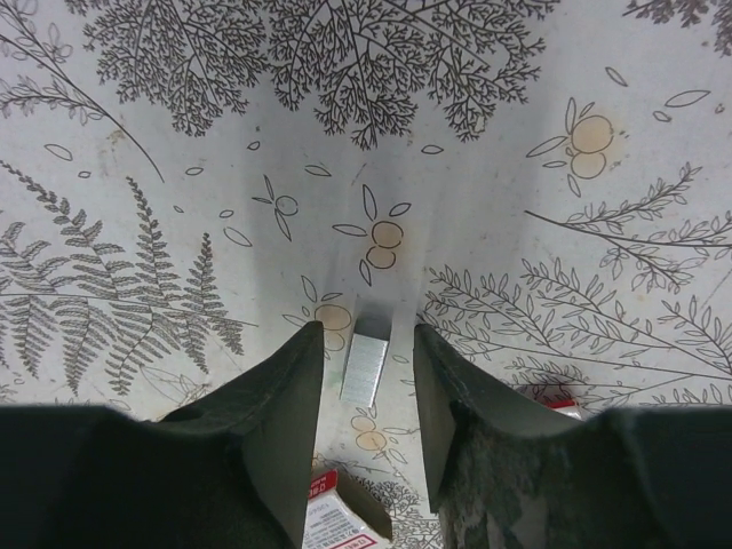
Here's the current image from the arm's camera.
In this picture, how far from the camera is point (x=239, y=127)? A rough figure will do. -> 0.13 meters
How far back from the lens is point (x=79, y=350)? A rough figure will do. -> 0.18 meters
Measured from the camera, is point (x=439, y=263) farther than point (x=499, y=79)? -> yes
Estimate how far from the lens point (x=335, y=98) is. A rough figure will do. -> 0.12 meters
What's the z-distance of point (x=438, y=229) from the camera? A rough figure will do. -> 0.13 meters
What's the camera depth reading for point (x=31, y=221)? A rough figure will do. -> 0.15 meters
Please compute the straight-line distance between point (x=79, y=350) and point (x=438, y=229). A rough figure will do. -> 0.15 meters
